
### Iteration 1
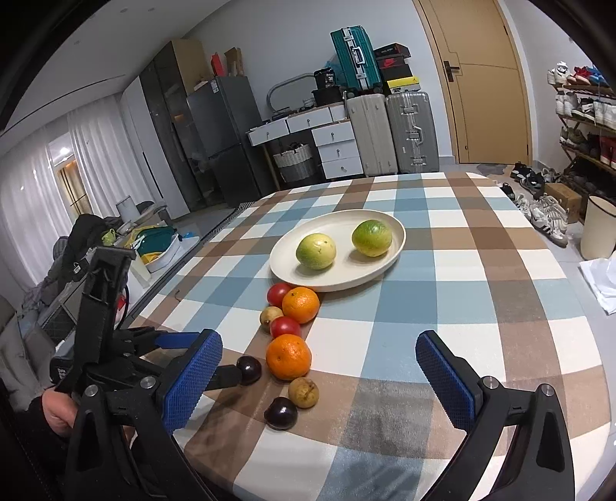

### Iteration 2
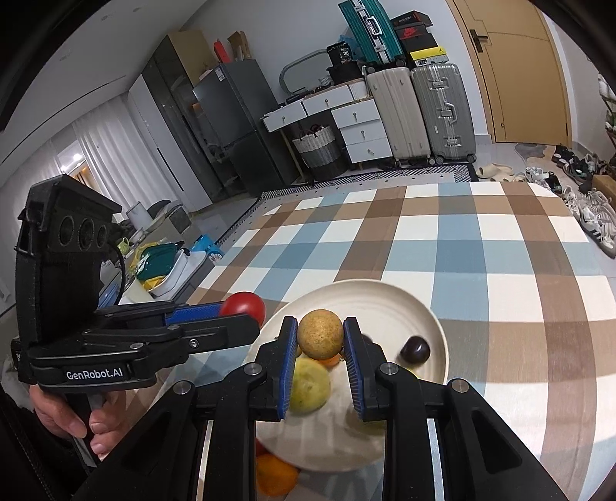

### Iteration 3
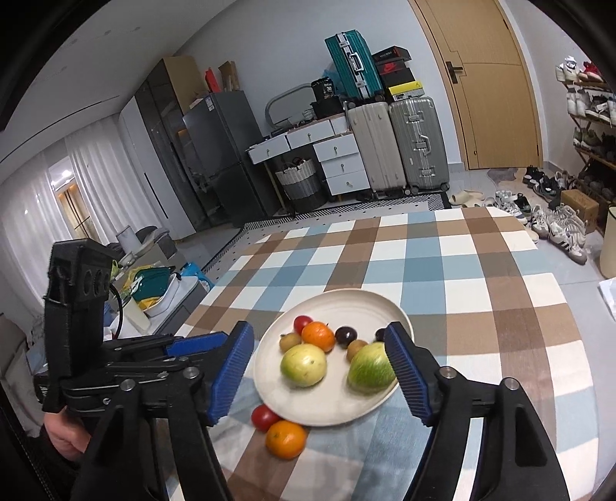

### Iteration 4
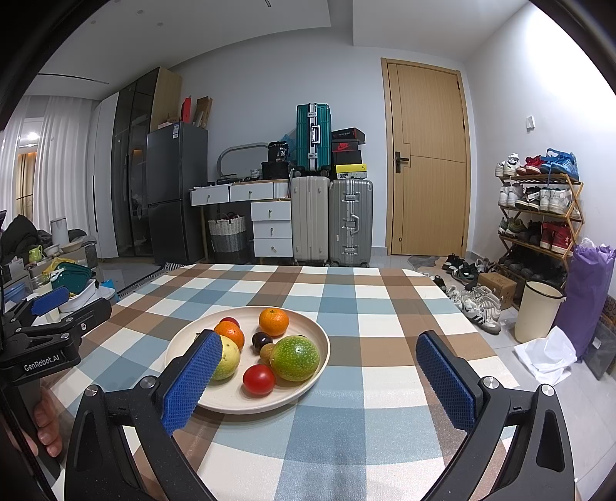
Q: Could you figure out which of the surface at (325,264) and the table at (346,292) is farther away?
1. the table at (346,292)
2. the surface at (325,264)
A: 2
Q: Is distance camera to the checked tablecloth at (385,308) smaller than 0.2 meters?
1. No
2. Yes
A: 1
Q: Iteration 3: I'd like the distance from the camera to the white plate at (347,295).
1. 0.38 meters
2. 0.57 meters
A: 1
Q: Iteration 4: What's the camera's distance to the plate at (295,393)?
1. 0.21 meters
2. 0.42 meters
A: 1
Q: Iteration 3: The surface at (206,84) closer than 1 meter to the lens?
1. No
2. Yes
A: 1
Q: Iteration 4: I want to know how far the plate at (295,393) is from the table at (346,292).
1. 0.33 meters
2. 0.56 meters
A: 1
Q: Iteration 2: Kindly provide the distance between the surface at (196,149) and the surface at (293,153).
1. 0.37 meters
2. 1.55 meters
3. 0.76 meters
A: 2
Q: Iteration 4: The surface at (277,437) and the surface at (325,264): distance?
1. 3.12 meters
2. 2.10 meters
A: 2
